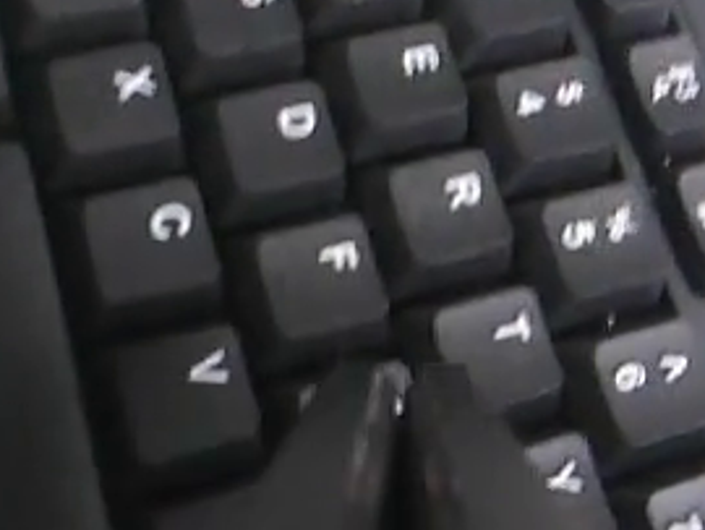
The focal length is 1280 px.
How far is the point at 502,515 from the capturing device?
8.8 centimetres

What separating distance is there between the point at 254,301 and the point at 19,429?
3.0cm

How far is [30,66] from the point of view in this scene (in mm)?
161

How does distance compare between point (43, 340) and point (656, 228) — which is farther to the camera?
point (656, 228)

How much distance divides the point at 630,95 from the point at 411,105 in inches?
1.27

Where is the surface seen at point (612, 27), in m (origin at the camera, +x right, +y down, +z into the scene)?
(0.037, -0.034, 0.180)

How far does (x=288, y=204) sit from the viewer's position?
0.533 ft

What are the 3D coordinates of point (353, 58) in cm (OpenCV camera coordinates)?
(0.0, -2.7, 16.9)

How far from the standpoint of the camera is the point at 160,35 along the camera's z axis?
0.550ft

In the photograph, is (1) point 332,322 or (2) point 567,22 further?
(2) point 567,22

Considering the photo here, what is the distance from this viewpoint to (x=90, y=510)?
0.479ft

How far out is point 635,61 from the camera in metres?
0.178

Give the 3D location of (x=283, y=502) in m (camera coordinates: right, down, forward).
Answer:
(-0.005, 0.016, 0.090)

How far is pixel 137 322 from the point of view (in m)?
0.154

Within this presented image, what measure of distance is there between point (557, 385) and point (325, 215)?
0.036 m

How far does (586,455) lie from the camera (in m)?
0.158

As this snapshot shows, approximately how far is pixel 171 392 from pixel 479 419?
0.055 m

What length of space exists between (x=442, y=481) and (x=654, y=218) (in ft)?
0.296

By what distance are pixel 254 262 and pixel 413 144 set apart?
2.8 centimetres

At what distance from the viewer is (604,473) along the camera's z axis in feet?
0.531

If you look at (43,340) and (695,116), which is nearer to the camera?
(43,340)
